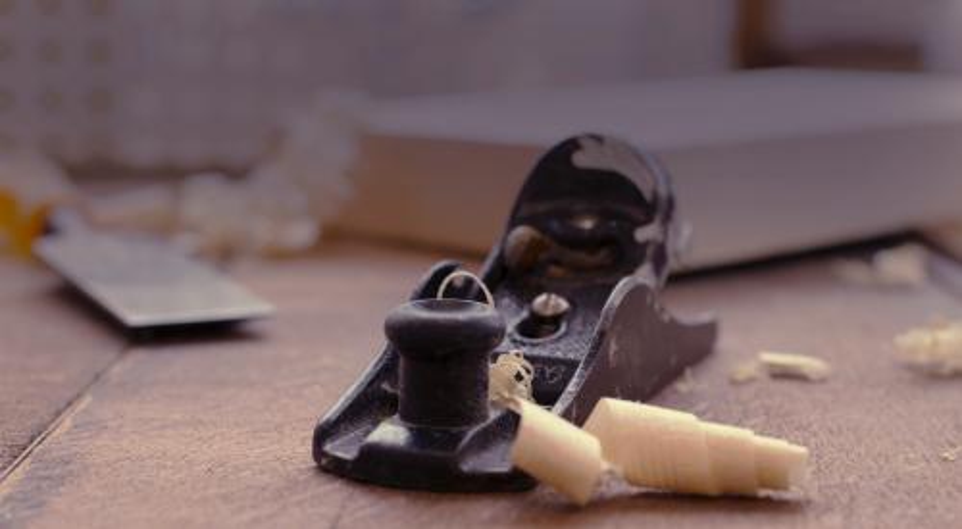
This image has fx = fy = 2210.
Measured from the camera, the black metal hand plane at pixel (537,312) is 56.5 cm away.
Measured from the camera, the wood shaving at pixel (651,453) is 49.2 cm away.
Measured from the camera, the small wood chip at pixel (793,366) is 61.2 cm away.
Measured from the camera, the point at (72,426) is 54.7 cm away.
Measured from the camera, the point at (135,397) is 57.6 cm away.
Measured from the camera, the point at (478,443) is 49.9 cm away.
